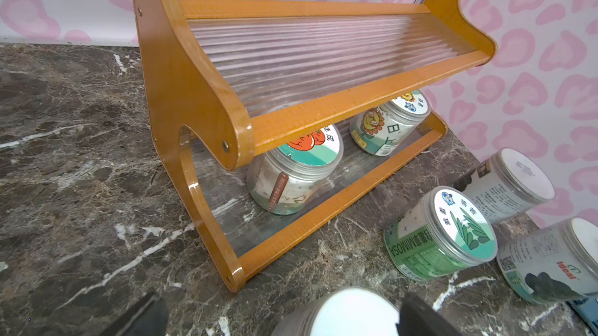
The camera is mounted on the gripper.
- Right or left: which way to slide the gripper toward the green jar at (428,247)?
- Right, as far as I can tell.
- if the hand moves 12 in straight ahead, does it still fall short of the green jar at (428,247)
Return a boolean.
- False
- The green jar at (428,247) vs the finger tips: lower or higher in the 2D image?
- In the 2D image, the green jar at (428,247) appears higher than the finger tips.
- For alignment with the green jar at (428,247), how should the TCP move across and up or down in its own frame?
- The gripper should go 6.5 in to the right and 4.2 in down.
